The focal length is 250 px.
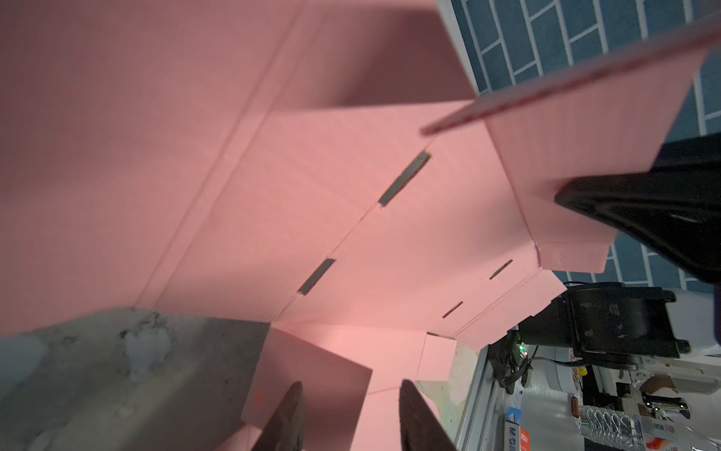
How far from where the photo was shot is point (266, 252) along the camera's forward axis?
0.078 metres

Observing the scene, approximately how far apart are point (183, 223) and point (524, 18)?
0.651 metres

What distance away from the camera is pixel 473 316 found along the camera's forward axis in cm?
19.9

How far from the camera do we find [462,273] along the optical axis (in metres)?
0.141

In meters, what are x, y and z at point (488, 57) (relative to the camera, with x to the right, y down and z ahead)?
(0.277, -0.355, 0.509)

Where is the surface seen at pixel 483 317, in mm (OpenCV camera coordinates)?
(109, 54, 207)

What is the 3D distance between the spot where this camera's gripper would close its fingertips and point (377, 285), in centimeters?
4.2

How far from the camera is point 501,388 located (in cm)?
32.6

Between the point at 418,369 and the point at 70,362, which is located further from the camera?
the point at 418,369

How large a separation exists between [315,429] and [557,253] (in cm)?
17.7

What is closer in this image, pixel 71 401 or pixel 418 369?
pixel 71 401

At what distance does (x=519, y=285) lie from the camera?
19.1 centimetres

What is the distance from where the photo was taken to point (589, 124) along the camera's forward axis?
0.225 feet

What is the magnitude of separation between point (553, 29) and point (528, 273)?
0.508 m

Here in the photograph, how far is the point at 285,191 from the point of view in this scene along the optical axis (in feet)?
0.221

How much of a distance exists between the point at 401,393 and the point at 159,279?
82mm

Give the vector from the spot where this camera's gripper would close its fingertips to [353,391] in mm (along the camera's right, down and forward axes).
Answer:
(2, -1, 0)

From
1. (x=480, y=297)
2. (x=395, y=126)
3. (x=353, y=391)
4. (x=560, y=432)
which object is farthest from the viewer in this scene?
(x=560, y=432)

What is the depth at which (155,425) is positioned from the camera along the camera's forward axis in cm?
9.5

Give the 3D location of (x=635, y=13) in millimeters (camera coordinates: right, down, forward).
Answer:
(434, -332, 388)

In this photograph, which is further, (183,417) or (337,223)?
(183,417)

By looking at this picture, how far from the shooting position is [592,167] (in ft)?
0.281

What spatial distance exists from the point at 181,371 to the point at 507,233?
163mm

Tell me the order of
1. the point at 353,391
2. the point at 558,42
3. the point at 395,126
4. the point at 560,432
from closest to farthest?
the point at 395,126, the point at 353,391, the point at 558,42, the point at 560,432

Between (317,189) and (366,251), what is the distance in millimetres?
34

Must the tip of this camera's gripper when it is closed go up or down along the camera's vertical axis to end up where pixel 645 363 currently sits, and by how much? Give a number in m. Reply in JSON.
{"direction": "down", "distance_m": 0.066}

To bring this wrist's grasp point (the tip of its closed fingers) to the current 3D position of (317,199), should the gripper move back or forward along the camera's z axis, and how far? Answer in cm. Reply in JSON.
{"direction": "back", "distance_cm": 2.2}
